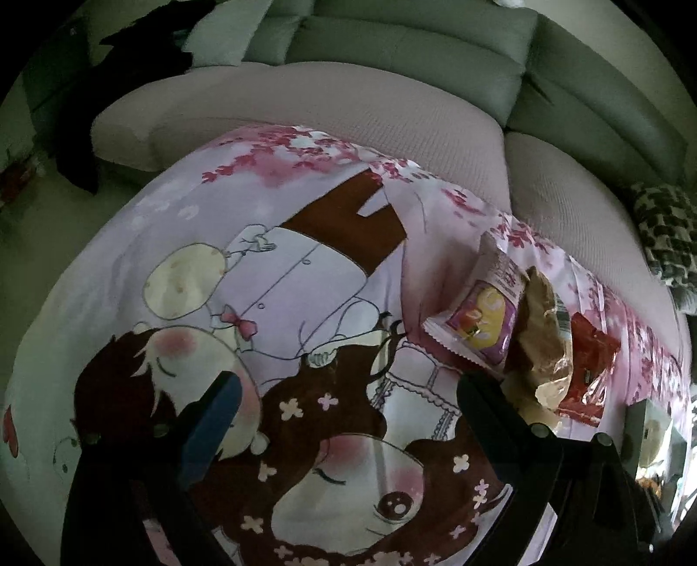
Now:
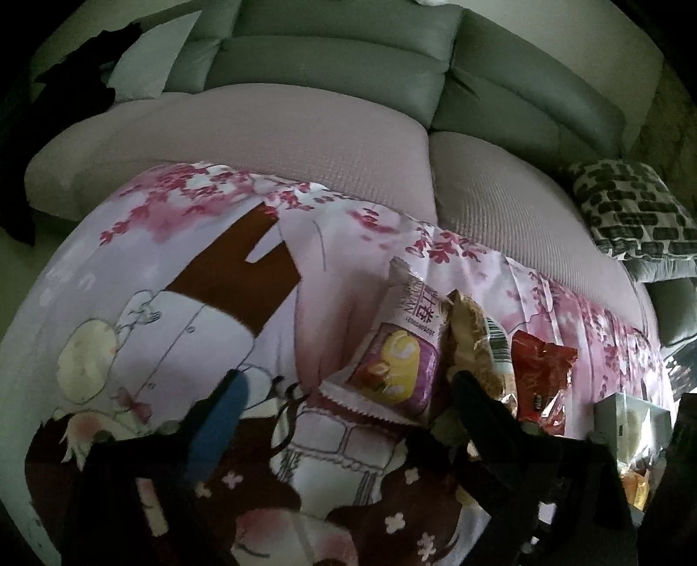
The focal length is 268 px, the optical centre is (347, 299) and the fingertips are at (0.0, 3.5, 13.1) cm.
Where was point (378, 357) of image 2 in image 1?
[474, 305]
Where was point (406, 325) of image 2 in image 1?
[496, 285]
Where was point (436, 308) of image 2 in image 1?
[517, 278]
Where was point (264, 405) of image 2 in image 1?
[369, 335]
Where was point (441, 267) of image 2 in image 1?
[517, 251]
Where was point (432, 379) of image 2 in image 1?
[511, 335]
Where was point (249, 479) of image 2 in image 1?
[343, 402]
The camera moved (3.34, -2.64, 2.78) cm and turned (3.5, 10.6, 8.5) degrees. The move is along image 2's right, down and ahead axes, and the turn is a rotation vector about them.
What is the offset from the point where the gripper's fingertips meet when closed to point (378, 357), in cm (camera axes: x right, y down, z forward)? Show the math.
Same point in image 1: (474, 305)
Lens distortion: small
Without the rotation = (474, 305) rotated by (-3.5, -10.6, -8.5) degrees = (419, 306)
Shift in y = 306 - 357 = -51 px
Pixels from centre = 306 - 299 = 7 px
Depth = (focal length * move down - pixels from centre * move ahead) / shift = (268 * (-2.64) - 7 * 2.78) / (-51) = (-707.52 - 19.46) / (-51) = -726.98 / (-51) = 14.3 cm
Right of the camera = (x - centre x) * depth / focal length = (378 - 347) * 14.3 / 268 = 1.7 cm
Down from the camera = (y - centre y) * depth / focal length = (357 - 299) * 14.3 / 268 = 3.1 cm
Offset = (right, down, depth) - fingertips = (1.7, 3.1, 14.3) - (0.0, 3.5, 13.1) = (1.7, -0.4, 1.2) cm
Between the fingers? maybe
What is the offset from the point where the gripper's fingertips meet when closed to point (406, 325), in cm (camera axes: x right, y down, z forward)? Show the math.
Same point in image 1: (496, 285)
Lens distortion: too large to triangulate
Estimated depth ≈ 14.7 cm
Right of the camera = (x - centre x) * depth / focal length = (406 - 347) * 14.7 / 268 = 3.2 cm
Down from the camera = (y - centre y) * depth / focal length = (325 - 299) * 14.7 / 268 = 1.4 cm
Offset = (right, down, depth) - fingertips = (3.2, 1.4, 14.7) - (0.0, 3.5, 13.1) = (3.2, -2.1, 1.6) cm
Between the fingers? no
